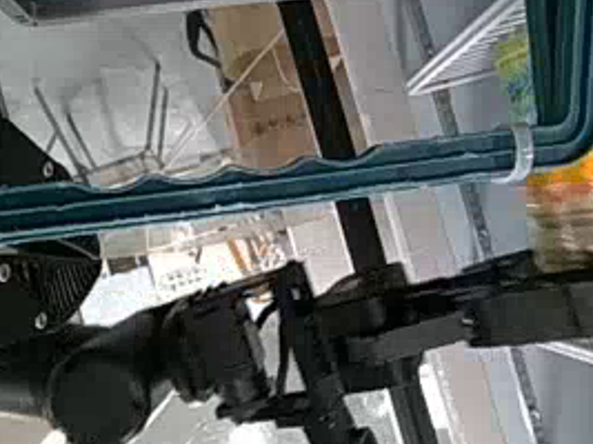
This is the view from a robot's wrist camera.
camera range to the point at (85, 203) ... 13 centimeters
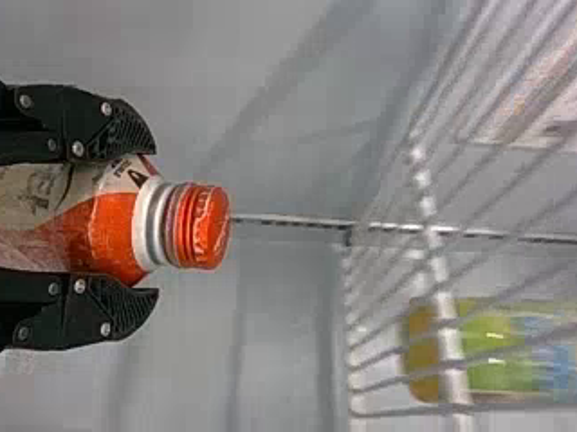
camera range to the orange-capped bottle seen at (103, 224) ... 14 centimeters
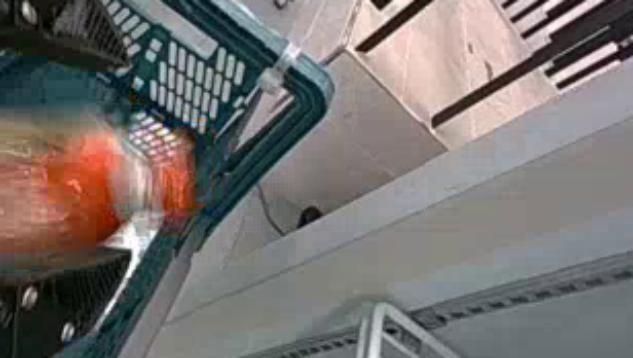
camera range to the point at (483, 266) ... 28 centimeters
